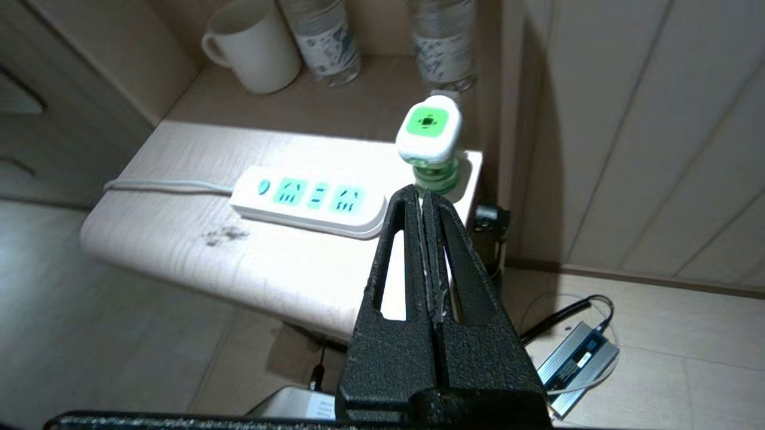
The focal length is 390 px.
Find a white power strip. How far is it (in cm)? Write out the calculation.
Location: (314, 200)
Edge pixels: (304, 228), (314, 172)
Apparent span = √((314 - 304)² + (228 - 172)²) = 57 px
Real span ≈ 6.2 cm
Depth = focal length × real span / apparent span = 390 × 6.2 / 57 = 42.4 cm
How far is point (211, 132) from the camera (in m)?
0.54
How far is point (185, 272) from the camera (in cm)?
43.5
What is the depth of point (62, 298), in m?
1.40
